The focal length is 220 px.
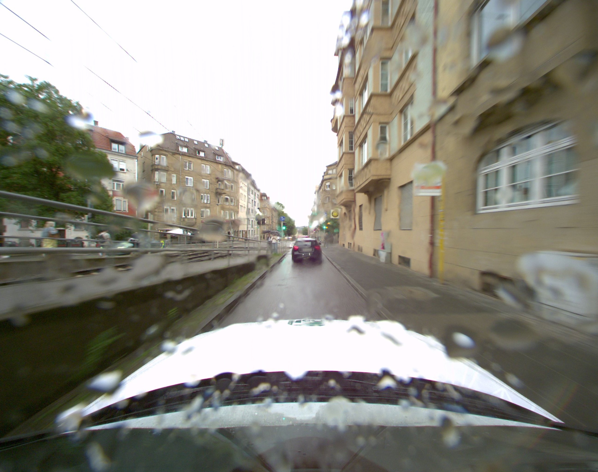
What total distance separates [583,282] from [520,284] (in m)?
1.22

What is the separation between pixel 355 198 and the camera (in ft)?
63.3

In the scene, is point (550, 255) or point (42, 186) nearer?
point (550, 255)

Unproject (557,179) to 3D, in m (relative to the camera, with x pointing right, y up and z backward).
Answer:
(4.51, 0.96, -3.98)

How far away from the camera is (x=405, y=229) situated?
31.6 ft

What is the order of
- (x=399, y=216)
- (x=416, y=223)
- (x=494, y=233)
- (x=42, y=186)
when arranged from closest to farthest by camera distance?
1. (x=494, y=233)
2. (x=416, y=223)
3. (x=399, y=216)
4. (x=42, y=186)

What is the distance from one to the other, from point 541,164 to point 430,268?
4.00 m

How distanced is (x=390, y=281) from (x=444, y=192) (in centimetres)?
313

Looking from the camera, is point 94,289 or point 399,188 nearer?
point 94,289

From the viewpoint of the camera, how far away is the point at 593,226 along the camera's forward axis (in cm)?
329

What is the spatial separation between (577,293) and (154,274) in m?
6.92

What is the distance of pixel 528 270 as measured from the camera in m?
4.17

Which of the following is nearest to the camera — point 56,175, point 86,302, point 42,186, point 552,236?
point 86,302

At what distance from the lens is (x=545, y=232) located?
3945 mm

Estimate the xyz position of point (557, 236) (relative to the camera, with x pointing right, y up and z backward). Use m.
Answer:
(4.27, -0.03, -3.76)

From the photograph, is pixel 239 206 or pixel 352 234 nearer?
pixel 352 234

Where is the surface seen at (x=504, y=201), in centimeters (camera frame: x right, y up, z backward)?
(444, 72, -494)

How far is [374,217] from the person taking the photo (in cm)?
1402

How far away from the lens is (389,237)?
1106 cm

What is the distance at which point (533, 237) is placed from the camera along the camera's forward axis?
4.15 metres

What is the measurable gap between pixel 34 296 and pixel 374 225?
1385 cm

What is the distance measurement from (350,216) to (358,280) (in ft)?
51.3

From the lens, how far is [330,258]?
14.1 meters
